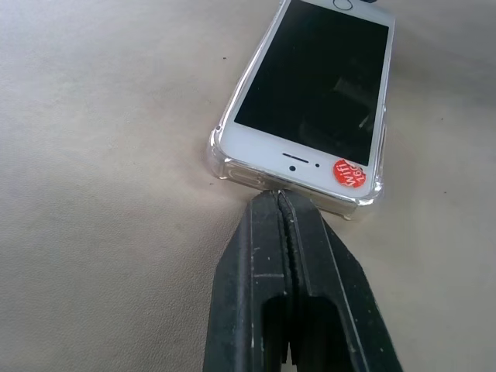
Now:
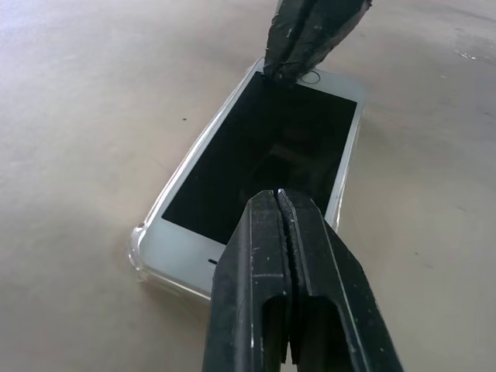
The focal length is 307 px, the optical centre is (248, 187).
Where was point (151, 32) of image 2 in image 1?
out of view
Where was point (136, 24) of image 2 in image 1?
out of view
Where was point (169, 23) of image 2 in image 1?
out of view
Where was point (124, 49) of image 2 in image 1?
out of view
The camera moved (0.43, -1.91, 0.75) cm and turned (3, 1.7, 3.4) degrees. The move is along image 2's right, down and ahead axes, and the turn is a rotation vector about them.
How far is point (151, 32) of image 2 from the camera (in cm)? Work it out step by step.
Same point in image 1: out of view, so can't triangulate
Depth ≈ 17.2 cm
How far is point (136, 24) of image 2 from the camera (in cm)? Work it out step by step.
Same point in image 1: out of view, so can't triangulate
Depth ≈ 17.5 cm
